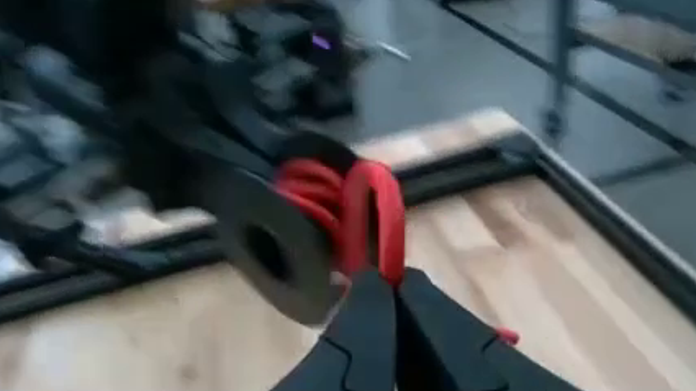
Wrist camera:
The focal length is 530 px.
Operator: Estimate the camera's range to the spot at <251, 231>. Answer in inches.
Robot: Roughly 7.9 in.
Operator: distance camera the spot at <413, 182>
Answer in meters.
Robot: Around 0.672 m.
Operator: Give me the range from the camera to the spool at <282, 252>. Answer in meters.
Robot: I'd estimate 0.192 m.
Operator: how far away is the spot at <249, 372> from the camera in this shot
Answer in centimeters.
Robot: Close to 48.4 cm.
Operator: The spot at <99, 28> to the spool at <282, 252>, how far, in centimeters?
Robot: Somewhere around 12.8 cm.
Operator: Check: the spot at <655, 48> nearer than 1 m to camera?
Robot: no
